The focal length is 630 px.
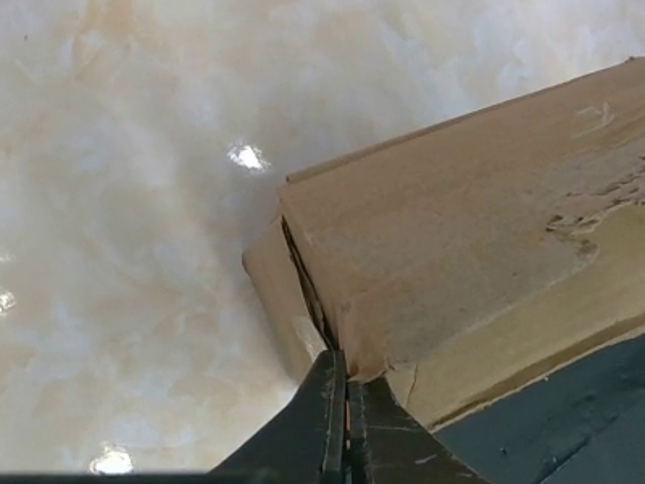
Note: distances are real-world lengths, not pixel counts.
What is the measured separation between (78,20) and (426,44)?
5.65 inches

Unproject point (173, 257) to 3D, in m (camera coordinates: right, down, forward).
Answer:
(-0.055, 0.006, 0.235)

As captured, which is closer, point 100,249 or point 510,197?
point 510,197

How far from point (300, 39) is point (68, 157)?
4.01 inches

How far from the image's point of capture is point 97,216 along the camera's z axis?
8.86 inches

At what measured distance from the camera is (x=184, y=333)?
23.5 centimetres

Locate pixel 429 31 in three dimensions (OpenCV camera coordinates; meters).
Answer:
(0.048, -0.093, 0.285)

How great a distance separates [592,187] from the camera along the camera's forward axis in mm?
126

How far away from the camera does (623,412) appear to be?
12.40 inches

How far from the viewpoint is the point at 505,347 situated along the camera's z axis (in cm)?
15.9

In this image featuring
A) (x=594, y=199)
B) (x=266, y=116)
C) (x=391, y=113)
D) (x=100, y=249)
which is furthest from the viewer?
(x=391, y=113)

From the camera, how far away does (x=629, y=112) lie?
0.144 metres

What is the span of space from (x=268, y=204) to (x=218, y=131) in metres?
0.033

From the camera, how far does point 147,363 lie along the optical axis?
9.01 inches

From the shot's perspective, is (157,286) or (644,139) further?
(157,286)

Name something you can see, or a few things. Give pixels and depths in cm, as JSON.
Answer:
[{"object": "box", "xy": [499, 254], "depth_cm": 12.0}]

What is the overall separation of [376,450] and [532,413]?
235 millimetres

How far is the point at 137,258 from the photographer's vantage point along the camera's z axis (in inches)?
9.04
